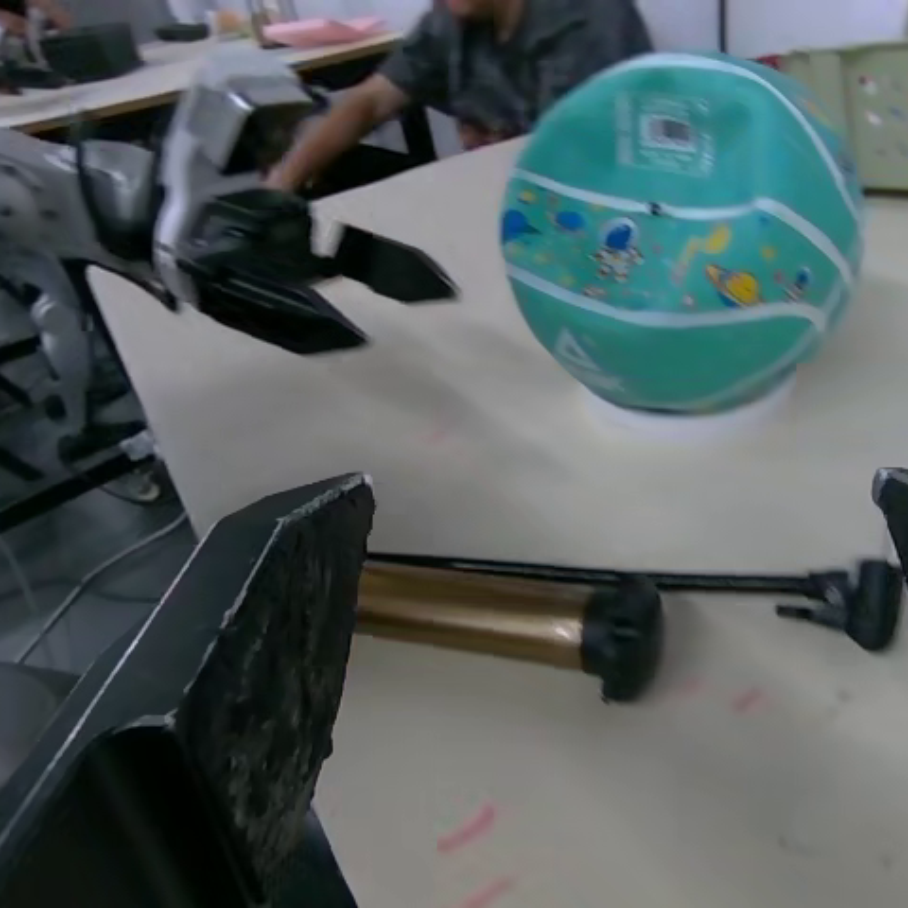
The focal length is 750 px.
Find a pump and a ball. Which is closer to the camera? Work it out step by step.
Pump: at (519, 615), depth ≈ 26.8 cm
Ball: at (687, 229), depth ≈ 31.5 cm
Comparison: 26.8 < 31.5
Closer to the camera: pump
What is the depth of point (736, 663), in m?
0.26
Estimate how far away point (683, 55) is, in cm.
32.8
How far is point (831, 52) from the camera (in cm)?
54.7
